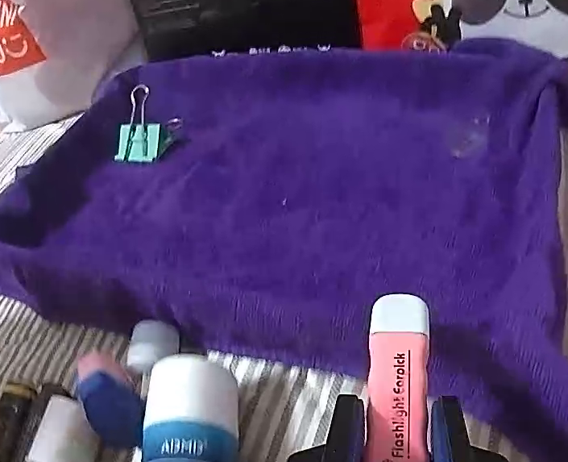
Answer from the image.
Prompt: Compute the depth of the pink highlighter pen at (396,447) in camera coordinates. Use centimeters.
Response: 10.2 centimeters

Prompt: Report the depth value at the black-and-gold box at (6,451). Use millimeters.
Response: 194 millimeters

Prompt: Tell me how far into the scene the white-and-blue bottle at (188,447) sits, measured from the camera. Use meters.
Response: 0.151 meters

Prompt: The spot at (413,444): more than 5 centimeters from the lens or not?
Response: Yes

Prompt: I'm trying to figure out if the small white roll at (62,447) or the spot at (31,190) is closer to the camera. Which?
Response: The small white roll at (62,447)

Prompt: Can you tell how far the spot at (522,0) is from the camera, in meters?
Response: 0.260 meters

